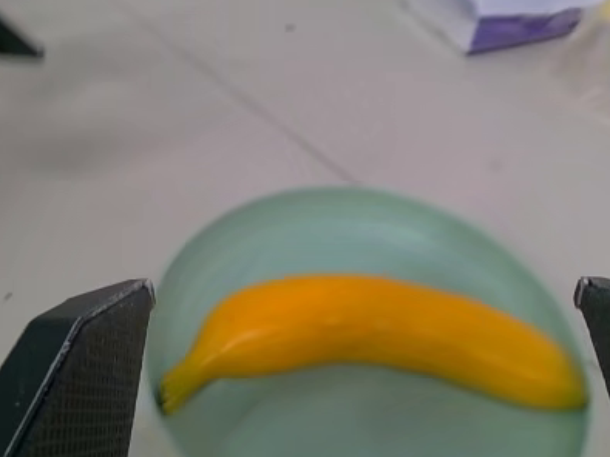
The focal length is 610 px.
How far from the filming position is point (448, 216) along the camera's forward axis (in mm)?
351

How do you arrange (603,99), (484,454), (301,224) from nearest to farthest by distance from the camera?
1. (484,454)
2. (301,224)
3. (603,99)

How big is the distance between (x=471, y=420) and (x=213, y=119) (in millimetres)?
255

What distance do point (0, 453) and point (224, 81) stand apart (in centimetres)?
41.5

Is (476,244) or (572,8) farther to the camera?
(572,8)

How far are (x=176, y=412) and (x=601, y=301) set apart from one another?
0.190 meters

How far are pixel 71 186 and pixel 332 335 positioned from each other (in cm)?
18.5

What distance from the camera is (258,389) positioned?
0.261 m

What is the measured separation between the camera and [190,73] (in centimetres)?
45.1

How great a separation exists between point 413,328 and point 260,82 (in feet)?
0.847

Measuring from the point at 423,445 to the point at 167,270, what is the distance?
140mm

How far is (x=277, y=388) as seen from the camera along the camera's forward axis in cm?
26.3

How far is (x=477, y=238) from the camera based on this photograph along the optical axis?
1.132 ft

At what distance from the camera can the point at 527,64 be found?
53.9 centimetres

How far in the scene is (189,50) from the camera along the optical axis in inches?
18.64

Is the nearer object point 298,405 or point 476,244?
point 298,405

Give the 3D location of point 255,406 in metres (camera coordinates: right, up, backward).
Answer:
(-0.021, -0.076, -0.255)

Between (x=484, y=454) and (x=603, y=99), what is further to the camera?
(x=603, y=99)

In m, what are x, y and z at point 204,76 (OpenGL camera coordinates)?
(-0.074, 0.112, -0.450)

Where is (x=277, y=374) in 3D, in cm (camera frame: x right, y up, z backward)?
(-1.2, -6.1, -25.3)

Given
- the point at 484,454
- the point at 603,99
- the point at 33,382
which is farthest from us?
the point at 603,99

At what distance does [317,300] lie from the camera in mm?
257

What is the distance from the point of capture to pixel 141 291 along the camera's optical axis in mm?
95
